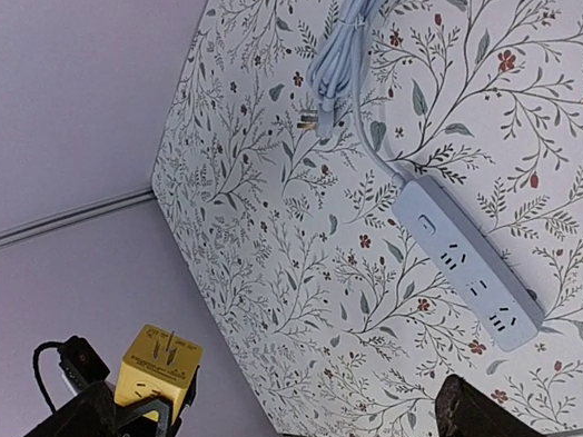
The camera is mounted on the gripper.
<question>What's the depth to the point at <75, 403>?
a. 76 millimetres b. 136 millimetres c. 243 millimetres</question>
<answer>a. 76 millimetres</answer>
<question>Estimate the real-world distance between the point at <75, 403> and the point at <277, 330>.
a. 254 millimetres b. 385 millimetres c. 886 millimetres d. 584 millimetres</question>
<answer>d. 584 millimetres</answer>
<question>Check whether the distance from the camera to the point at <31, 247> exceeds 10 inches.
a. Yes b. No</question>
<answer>a. Yes</answer>
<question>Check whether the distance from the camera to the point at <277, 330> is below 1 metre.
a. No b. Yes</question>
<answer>b. Yes</answer>
